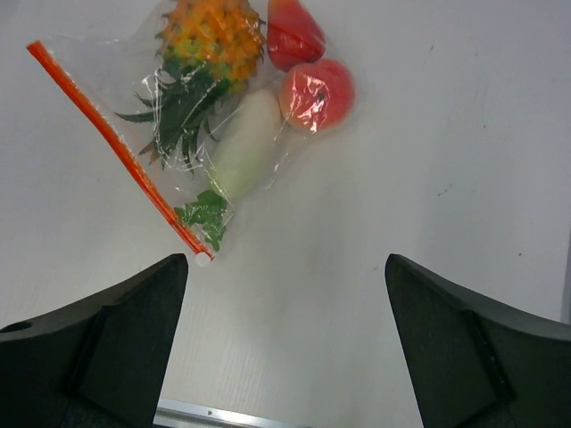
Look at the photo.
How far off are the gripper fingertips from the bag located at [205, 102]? approx 25.1 centimetres
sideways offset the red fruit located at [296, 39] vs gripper 1.0 centimetres right, approximately.
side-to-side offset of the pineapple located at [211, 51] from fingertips 7.1 centimetres left, more or less.
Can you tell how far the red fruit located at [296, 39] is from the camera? Around 34.7 centimetres.
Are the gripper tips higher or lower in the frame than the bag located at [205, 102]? In the frame, the gripper tips appear lower than the bag located at [205, 102].
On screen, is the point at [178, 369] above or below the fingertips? The point at [178, 369] appears below the fingertips in the photo.
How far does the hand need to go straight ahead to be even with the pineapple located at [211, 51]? 25.1 centimetres ahead.
